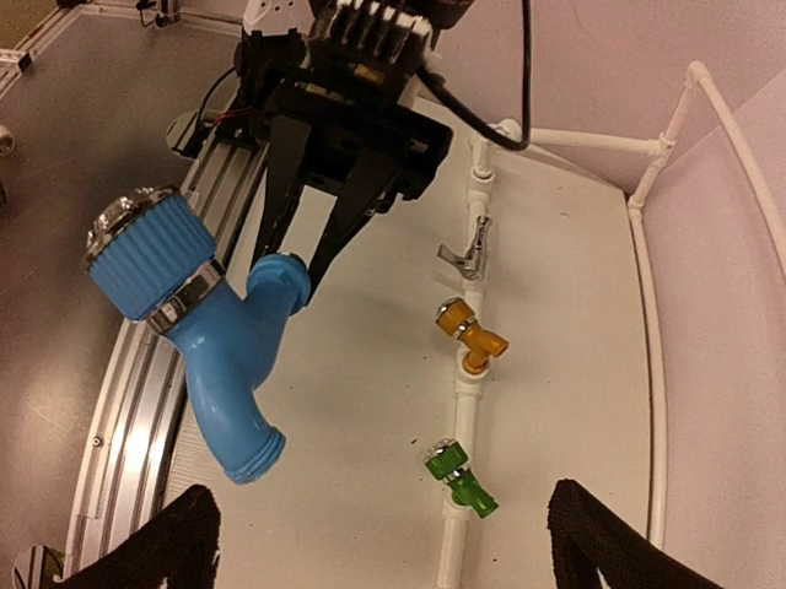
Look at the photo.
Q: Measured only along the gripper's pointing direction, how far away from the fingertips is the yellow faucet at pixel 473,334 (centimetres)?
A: 30.0 centimetres ahead.
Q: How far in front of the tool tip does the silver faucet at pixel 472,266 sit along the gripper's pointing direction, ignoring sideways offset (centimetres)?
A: Estimated 40.1 centimetres.
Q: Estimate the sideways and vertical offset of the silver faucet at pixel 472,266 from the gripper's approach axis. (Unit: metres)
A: To center the silver faucet at pixel 472,266 on the tool axis, the gripper moves 0.104 metres right and 0.103 metres down.
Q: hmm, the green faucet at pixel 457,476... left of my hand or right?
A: Right, that's it.
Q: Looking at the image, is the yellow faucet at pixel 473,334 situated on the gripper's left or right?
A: Right, as far as I can tell.
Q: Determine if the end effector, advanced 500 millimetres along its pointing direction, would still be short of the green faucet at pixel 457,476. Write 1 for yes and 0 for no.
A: 0
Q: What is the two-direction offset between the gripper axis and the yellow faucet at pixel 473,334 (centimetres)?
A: It's 8.9 centimetres right and 13.6 centimetres down in the gripper's frame.
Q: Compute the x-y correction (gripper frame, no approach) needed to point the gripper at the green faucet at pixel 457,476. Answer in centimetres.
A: The in-plane displacement from the gripper axis to the green faucet at pixel 457,476 amounts to 6.6 centimetres right and 22.1 centimetres down.
